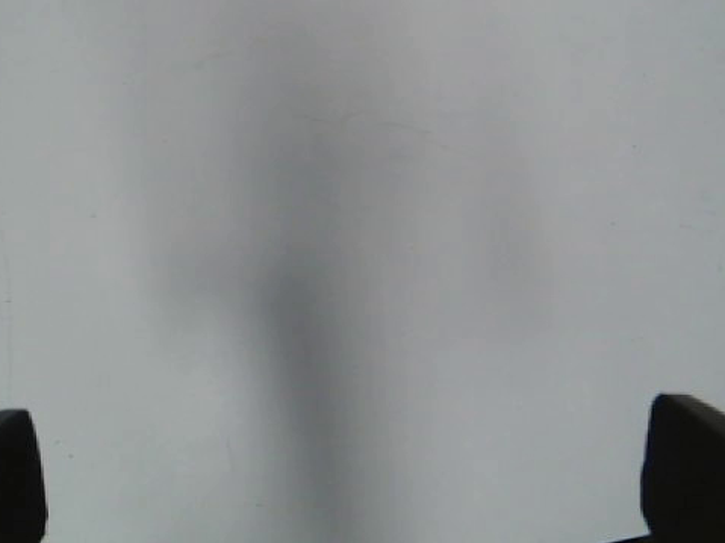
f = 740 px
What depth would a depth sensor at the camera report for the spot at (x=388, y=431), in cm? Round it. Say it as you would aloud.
thirty-five centimetres
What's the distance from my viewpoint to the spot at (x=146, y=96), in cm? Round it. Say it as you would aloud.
thirty-two centimetres
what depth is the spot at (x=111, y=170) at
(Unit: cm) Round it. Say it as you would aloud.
thirty-two centimetres
